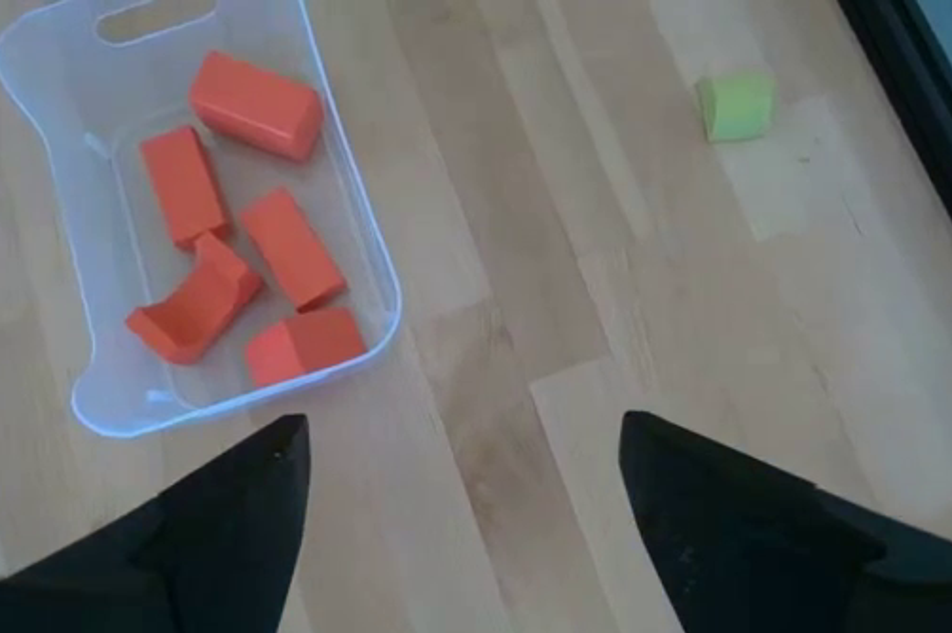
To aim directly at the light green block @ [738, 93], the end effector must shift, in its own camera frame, up.
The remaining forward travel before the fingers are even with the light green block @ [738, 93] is 10.0 inches.
